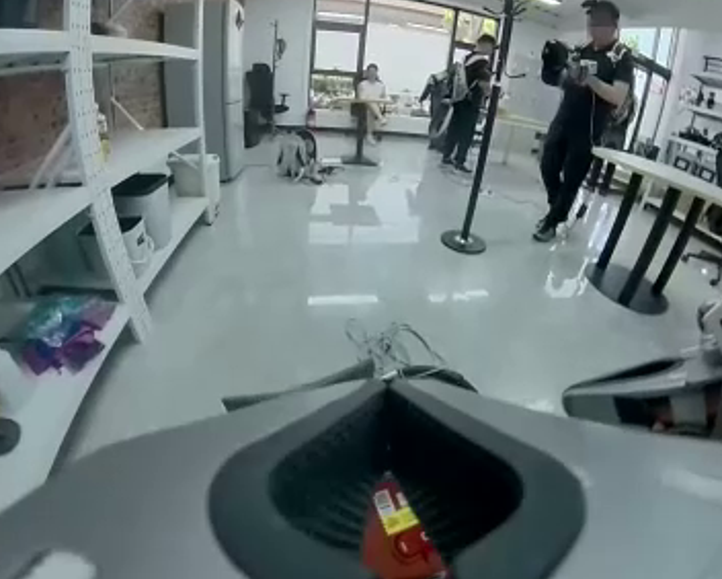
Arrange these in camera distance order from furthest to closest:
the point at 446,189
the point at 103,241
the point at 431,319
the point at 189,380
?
1. the point at 446,189
2. the point at 431,319
3. the point at 189,380
4. the point at 103,241

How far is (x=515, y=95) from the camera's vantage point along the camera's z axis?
3.798 m

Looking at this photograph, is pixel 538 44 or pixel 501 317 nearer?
pixel 501 317

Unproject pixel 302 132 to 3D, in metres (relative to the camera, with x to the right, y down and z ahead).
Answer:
(-0.553, -1.404, 2.580)

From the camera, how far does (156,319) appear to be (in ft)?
3.686

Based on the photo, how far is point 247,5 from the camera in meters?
3.485

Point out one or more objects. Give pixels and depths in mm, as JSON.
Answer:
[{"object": "vacuum", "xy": [398, 532], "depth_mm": 368}]

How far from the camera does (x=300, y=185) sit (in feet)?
8.149

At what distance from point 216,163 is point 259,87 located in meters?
3.177

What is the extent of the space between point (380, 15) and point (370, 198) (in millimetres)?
3803

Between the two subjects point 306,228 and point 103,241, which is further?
point 306,228

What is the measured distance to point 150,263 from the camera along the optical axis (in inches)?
43.54

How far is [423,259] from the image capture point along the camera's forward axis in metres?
1.631

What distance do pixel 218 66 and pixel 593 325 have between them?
2870 mm

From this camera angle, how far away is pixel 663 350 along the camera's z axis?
106.5 cm

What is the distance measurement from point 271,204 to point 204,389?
1.513 m

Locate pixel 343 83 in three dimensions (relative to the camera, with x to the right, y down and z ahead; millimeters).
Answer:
(-340, -3324, 4384)

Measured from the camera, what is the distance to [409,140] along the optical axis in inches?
190.55
